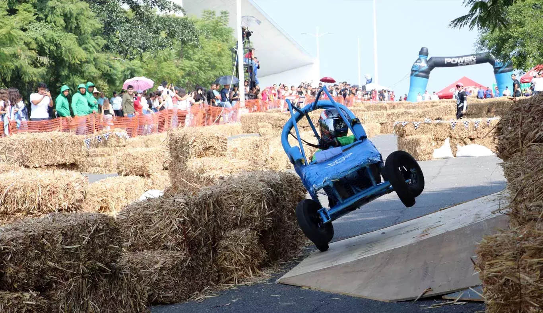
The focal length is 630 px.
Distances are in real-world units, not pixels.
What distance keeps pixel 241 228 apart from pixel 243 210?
199mm

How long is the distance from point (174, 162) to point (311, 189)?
571cm

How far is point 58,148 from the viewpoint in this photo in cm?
1241

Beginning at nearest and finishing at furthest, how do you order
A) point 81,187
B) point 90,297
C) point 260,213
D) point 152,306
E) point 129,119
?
1. point 90,297
2. point 152,306
3. point 260,213
4. point 81,187
5. point 129,119

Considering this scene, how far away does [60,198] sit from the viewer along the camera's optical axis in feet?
28.9

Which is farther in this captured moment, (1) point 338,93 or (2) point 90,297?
(1) point 338,93

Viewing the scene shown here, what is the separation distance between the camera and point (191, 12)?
2717 inches

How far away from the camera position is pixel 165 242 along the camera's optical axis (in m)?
6.14

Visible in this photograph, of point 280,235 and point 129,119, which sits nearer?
point 280,235

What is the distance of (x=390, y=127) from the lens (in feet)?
98.6

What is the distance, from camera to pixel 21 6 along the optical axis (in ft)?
88.2

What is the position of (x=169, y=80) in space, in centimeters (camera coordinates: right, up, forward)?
(-801, 604, 4975)

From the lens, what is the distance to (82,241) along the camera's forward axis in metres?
4.82

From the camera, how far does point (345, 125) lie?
8039 mm

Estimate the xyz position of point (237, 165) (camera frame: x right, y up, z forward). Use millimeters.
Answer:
(-541, -136, 10047)

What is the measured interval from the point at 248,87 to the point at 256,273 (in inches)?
1132

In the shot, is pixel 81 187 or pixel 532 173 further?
pixel 81 187

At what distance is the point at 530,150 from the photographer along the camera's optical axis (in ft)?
16.0

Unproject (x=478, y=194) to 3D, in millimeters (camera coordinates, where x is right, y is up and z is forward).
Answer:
(3556, -654, 10859)

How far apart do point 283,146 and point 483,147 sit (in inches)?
466

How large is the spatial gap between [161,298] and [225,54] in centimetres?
5625

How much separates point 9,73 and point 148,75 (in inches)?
947

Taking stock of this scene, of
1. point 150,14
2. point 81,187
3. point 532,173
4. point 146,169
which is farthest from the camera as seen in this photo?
point 150,14
